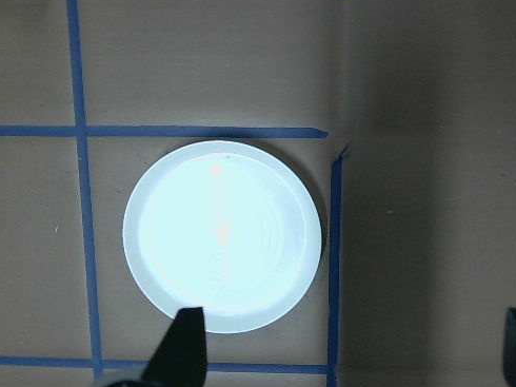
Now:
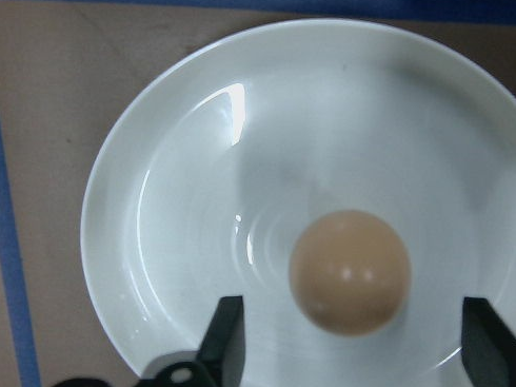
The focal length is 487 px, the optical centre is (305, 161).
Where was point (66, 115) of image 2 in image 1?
[117, 182]
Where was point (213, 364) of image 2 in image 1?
on the gripper
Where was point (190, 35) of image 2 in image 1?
[167, 147]
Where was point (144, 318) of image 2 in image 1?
[148, 272]
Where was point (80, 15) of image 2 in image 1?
[124, 142]
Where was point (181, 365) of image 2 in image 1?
on the gripper
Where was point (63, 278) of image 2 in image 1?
[112, 257]
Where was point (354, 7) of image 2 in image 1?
[230, 134]
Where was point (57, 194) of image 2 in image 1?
[111, 216]
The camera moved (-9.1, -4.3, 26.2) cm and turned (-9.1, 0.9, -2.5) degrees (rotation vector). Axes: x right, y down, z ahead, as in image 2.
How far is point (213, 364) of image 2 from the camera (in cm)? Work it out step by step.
Same point in image 1: it moves with the camera, so can't triangulate
Depth ≈ 11.0 cm
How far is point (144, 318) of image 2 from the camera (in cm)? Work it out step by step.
Same point in image 1: (148, 272)
Lens distortion: small
Without the rotation = (148, 272) rotated by (9.1, -0.9, 2.5) degrees = (140, 186)
Parallax in y = 186 - 318 = -132 px
Pixels from centre = 186 - 161 = 25 px
Depth = (focal length × move down - pixels from centre × move ahead) / parallax = (487 × (-4.3) - 25 × 26.2) / (-132) = (-2094.1 - 655) / (-132) = -2749.1 / (-132) = 20.8 cm
